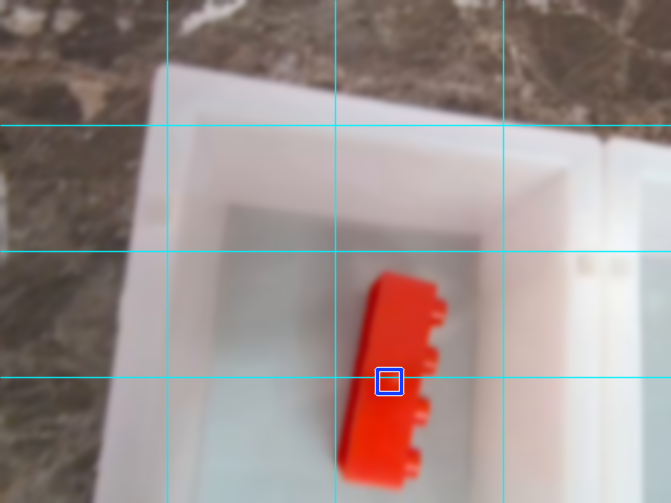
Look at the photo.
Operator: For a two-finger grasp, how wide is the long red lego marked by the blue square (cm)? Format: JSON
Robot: {"result_cm": 2.2}
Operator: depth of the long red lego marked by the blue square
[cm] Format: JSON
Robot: {"result_cm": 18.5}
